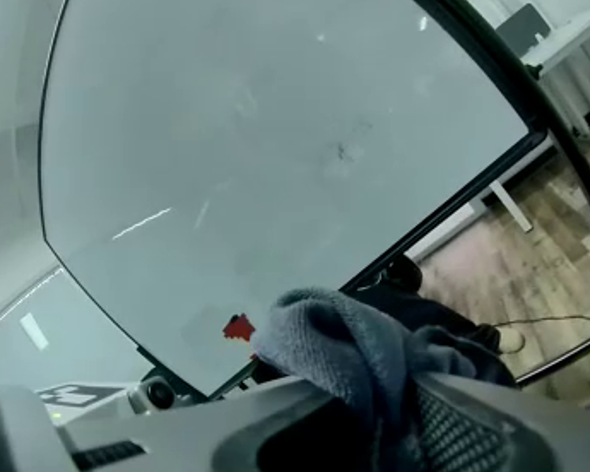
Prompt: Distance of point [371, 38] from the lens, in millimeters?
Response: 204 mm

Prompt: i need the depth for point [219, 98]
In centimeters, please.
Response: 30.0 cm

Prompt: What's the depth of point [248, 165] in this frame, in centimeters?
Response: 32.2 cm

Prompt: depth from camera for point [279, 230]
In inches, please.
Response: 13.5 in

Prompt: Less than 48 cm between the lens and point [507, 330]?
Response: no

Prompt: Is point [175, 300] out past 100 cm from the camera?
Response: no

